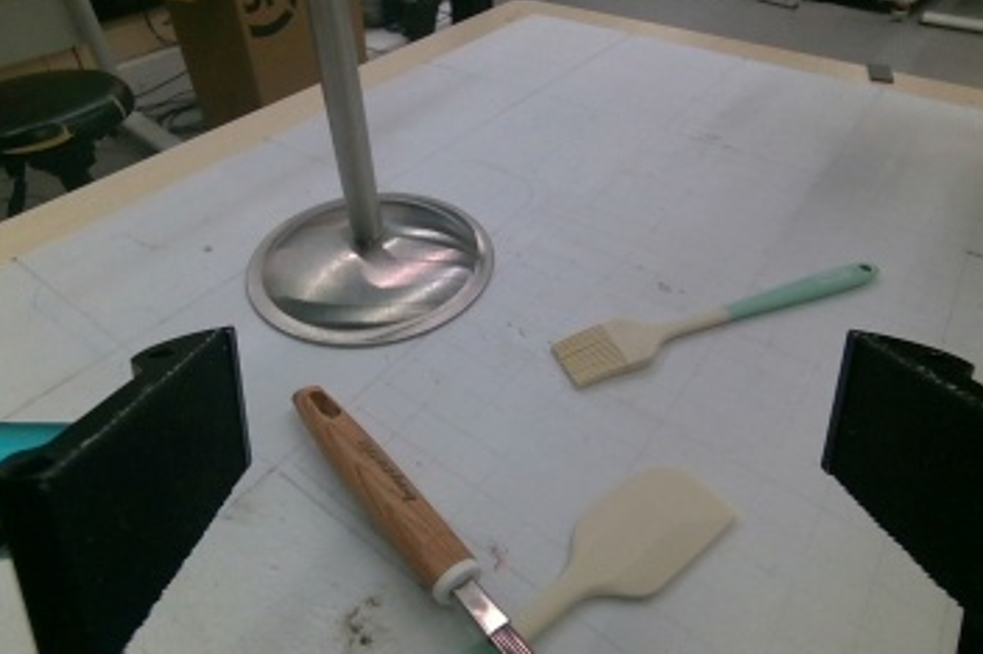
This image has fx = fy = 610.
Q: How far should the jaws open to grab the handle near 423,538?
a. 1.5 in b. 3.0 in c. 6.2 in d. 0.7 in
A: d
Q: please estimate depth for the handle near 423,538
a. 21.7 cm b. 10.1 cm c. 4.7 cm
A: a
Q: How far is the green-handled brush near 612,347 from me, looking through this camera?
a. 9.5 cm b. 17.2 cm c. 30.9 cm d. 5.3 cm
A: c
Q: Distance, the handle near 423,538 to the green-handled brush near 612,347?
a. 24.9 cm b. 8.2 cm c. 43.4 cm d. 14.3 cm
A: d
